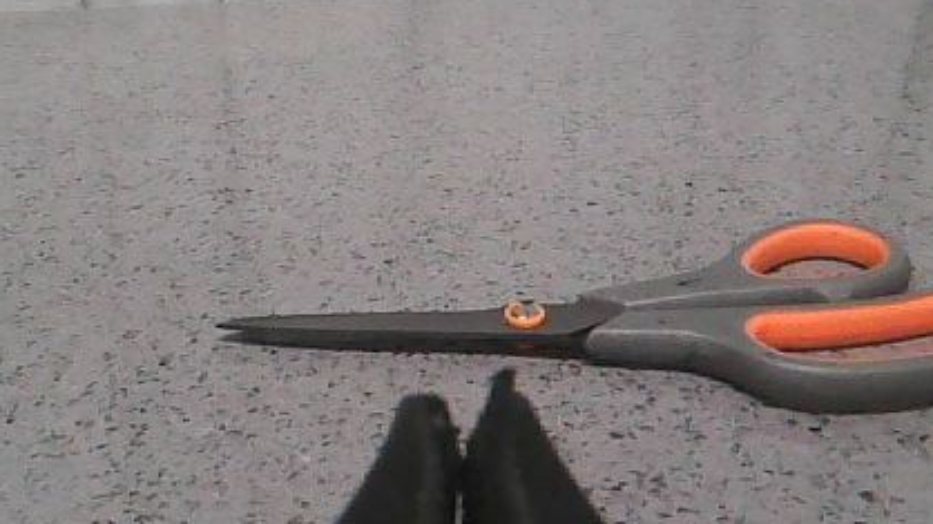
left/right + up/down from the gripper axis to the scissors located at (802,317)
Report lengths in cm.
8.9 centimetres right, then 6.4 centimetres down
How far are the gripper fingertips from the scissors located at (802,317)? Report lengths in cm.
18.6 centimetres
